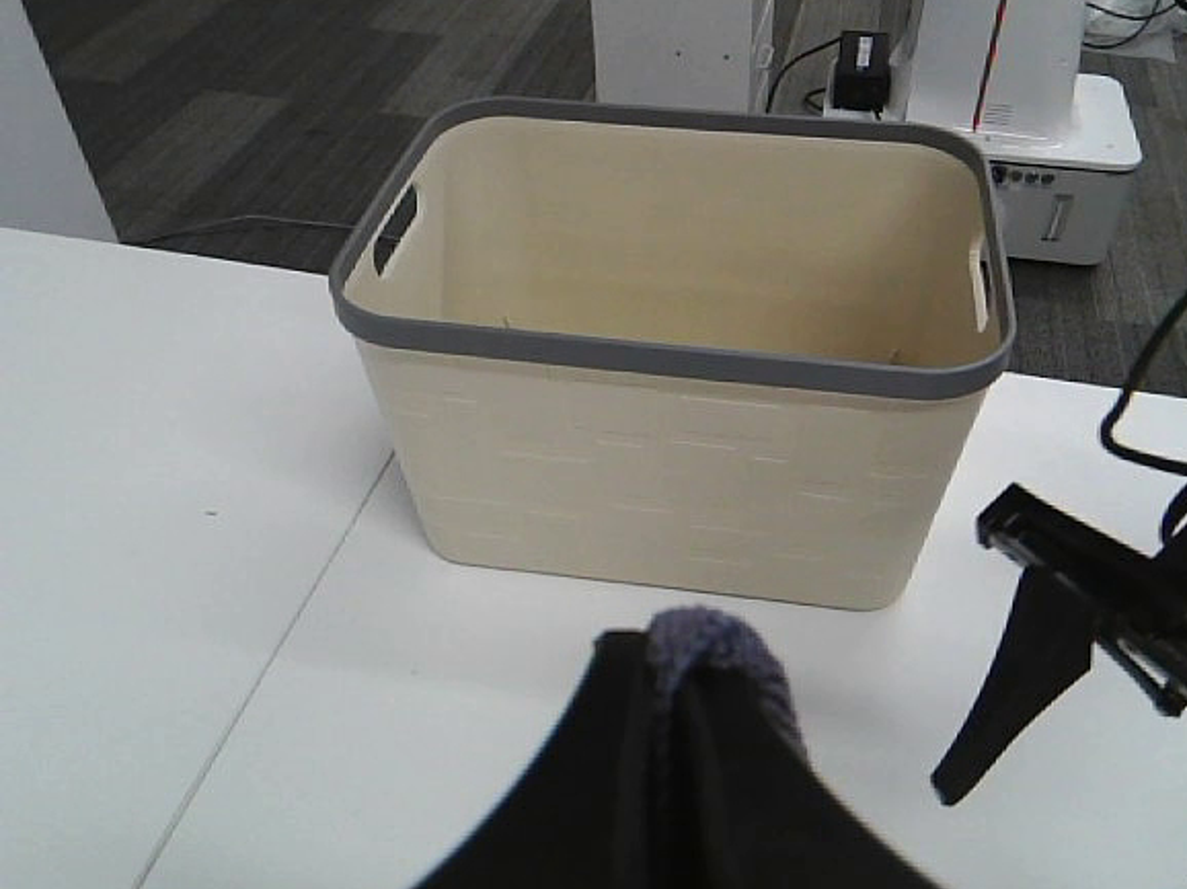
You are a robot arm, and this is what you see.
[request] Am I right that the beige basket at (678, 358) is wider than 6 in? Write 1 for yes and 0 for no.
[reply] 1
